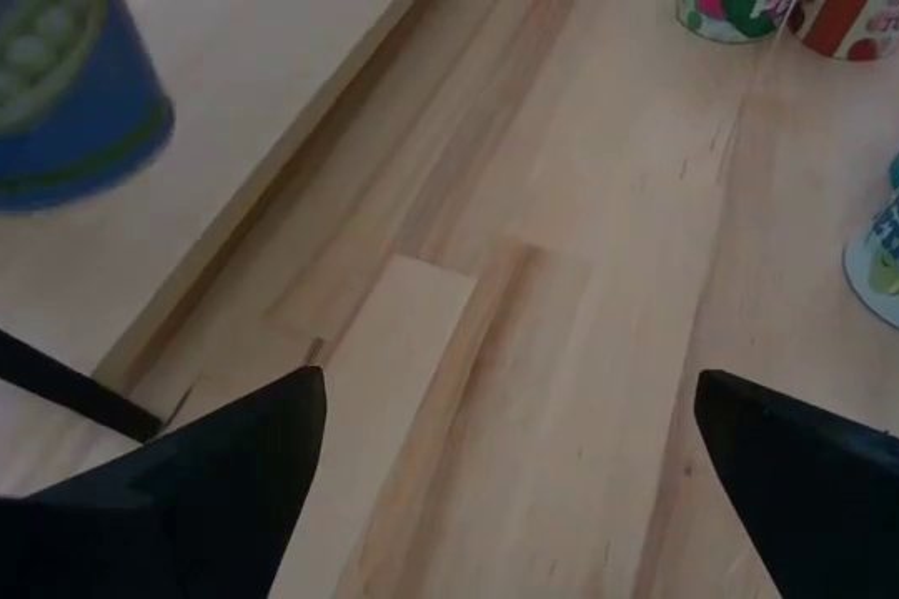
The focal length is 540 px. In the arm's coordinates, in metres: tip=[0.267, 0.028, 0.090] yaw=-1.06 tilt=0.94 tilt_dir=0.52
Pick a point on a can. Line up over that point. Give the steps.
Can: pixel (853, 30)
Going straight down, the gripper lands at: (508, 512)
Error right in the image ≈ 0.197 m
Error up in the image ≈ 0.239 m
Image right, in the arm's axes = (cos(yaw), sin(yaw)) = (cos(-1.06), sin(-1.06)) = (0.489, -0.872)
Image up, in the arm's axes = (-sin(yaw), cos(yaw)) = (0.872, 0.489)
Move = error right · image right + error up · image up = 0.197 · (0.489, -0.872) + 0.239 · (0.872, 0.489) = (0.305, -0.055) m
Target = tip + move = (0.267, 0.028) + (0.305, -0.055) = (0.572, -0.027) m
Distance to move = √(0.305² + (-0.055)²) = 0.310 m
Lined up already (within 0.02 m)? 0.310 ≥ 0.02, so no
